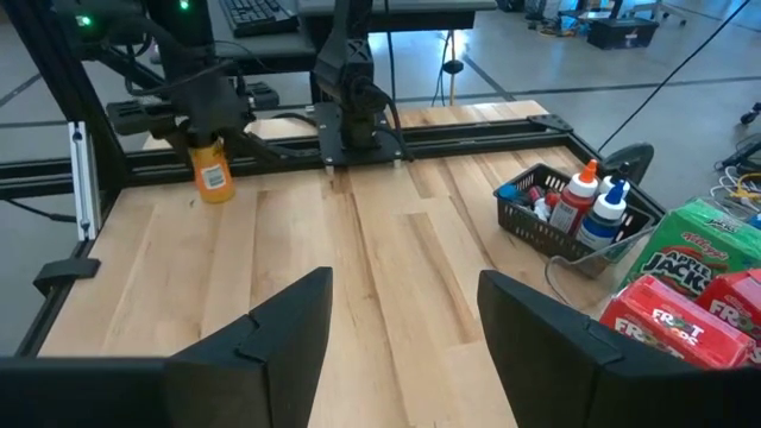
How long is a straight line from the fingertips to the orange bottle at (213, 169)? I need it in cm. Round it. Write numbers in words. -> Forty-four centimetres.
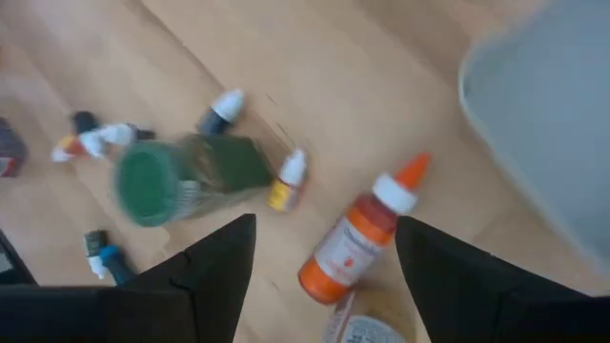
How long is a straight line from the fingertips to the orange bottle at (357, 237)? I need it in cm. Round it. Write numbers in words. -> Nine centimetres.
